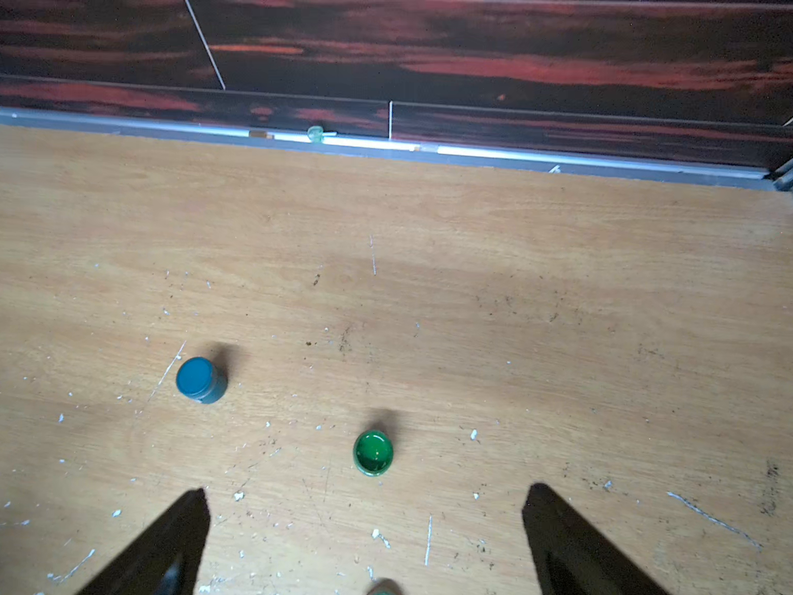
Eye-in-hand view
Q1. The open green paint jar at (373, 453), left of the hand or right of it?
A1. right

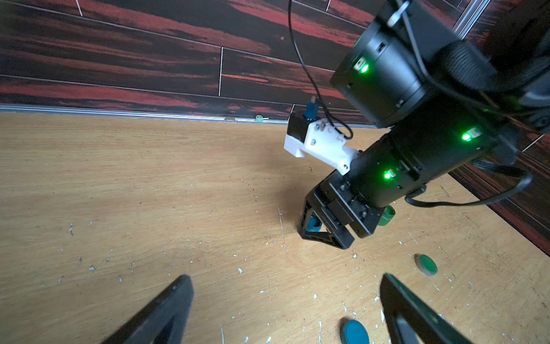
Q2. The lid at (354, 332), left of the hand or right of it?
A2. right

